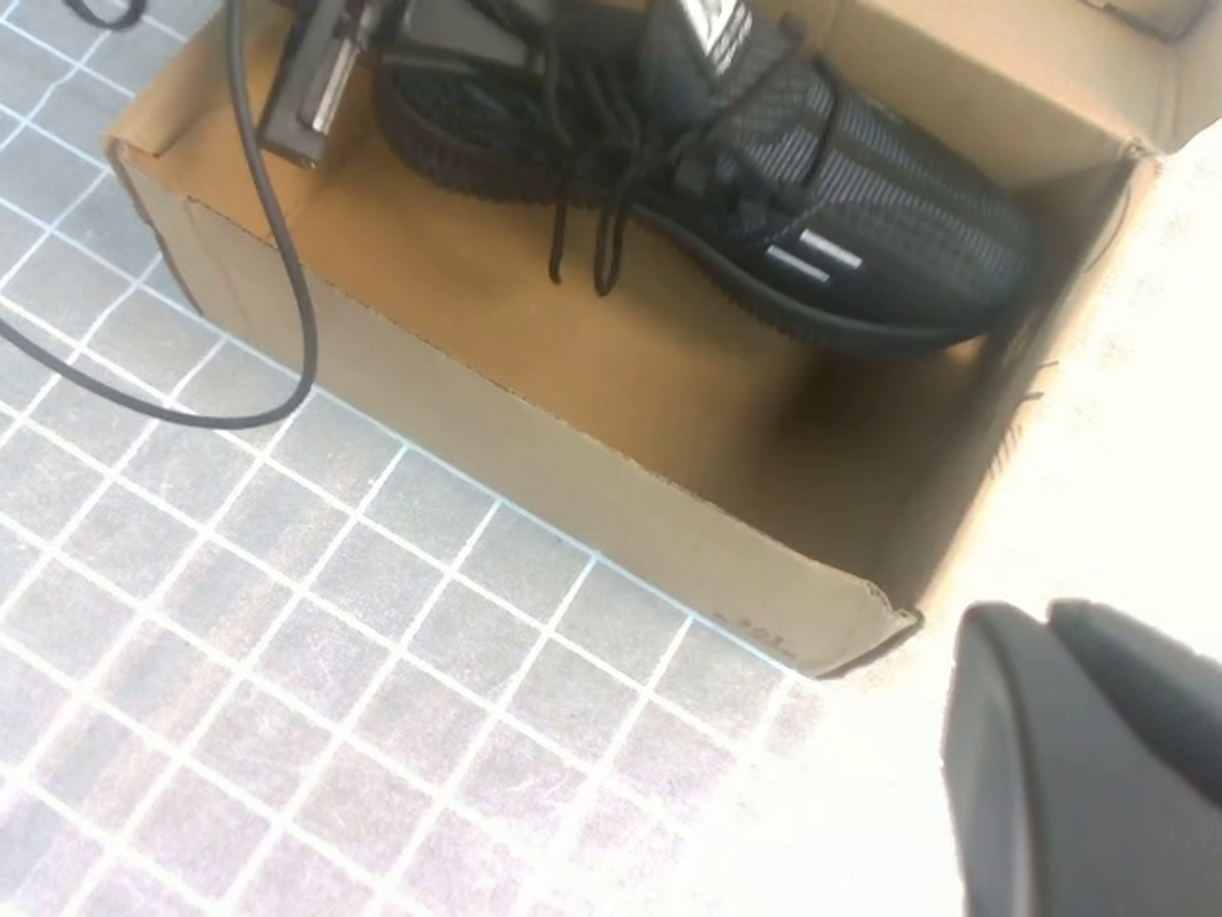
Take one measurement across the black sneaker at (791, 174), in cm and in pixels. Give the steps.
Real size ≈ 26.2 cm
Opposite edges: (377, 79), (1032, 230)
Size in the image = √((1032 - 377)² + (230 - 79)²) = 672 px
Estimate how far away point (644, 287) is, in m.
0.536
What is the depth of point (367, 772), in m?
0.455
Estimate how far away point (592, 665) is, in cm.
47.5
